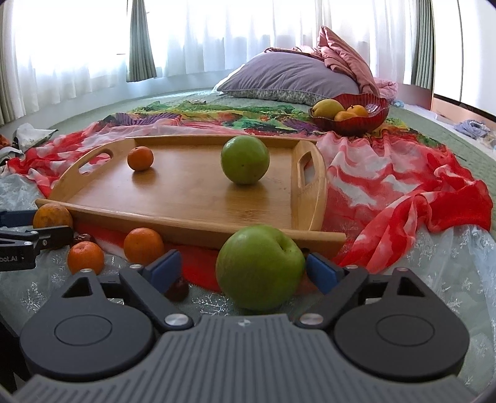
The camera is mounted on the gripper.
What's the minimum gripper opening that fits around the green apple? 5.5 centimeters.
Between the red bowl and the large orange, which is at greater depth? The red bowl.
Could you estimate how far the green apple is from the camera? 24.7 centimeters.
